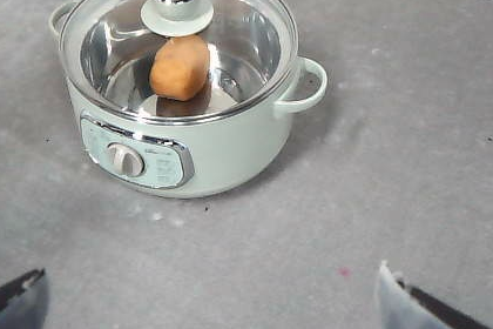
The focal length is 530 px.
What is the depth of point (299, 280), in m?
0.523
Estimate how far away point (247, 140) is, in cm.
51.0
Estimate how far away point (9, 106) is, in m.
0.658
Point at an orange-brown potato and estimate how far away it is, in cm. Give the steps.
Position in the image: (179, 68)
Edges: (153, 62), (208, 72)
Size in the image = √((208 − 153)² + (72 − 62)²) = 56 px
True size ≈ 6.2 cm
Distance = focal length × true size / size in the image = 530 × 6.2 / 56 = 58.7 cm
